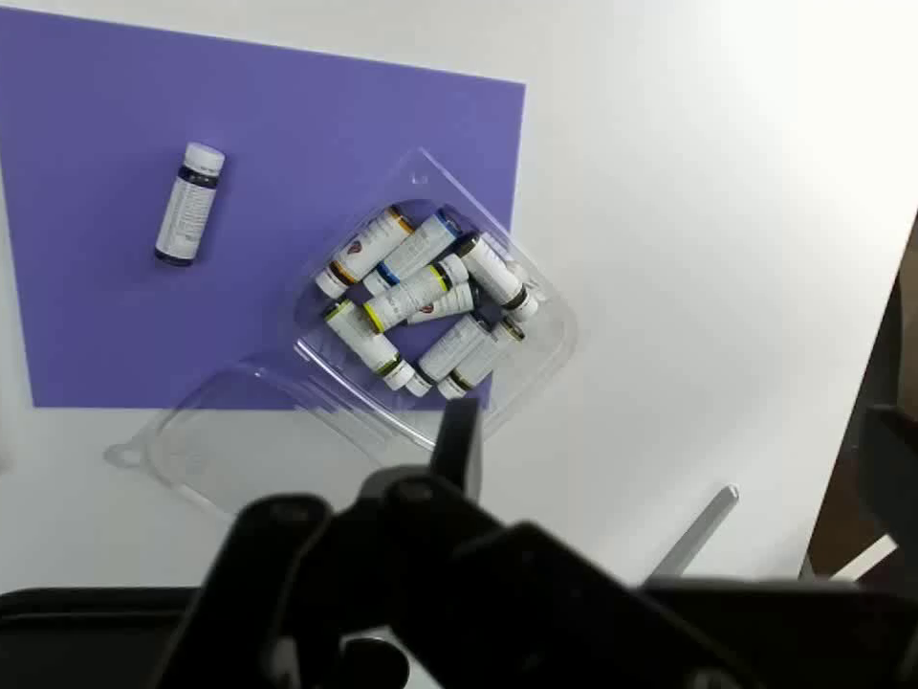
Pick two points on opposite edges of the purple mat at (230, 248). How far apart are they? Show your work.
Actual span ≈ 22.5 cm
Edges: (218, 367), (253, 44)
Span in pixels = sqrt((253 - 218)^2 + (367 - 44)^2) = 325 px
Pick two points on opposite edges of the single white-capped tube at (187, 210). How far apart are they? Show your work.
Actual span ≈ 7.9 cm
Edges: (171, 262), (208, 146)
Span in pixels = sqrt((208 - 171)^2 + (262 - 146)^2) = 122 px
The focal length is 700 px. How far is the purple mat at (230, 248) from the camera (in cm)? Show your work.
Depth = focal length * actual span / span in pixels = 700 * 22.5 / 325 = 48.5 cm
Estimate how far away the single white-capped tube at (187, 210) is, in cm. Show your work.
Depth = focal length * actual span / span in pixels = 700 * 7.9 / 122 = 45.3 cm
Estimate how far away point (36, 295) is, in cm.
46.9
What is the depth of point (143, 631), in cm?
55.4
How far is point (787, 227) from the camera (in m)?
0.60
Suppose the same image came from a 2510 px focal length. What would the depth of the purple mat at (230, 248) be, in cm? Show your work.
Depth = focal length * actual span / span in pixels = 2510 * 22.5 / 325 = 173.8 cm
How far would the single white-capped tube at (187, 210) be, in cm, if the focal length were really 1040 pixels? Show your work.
Depth = focal length * actual span / span in pixels = 1040 * 7.9 / 122 = 67.3 cm
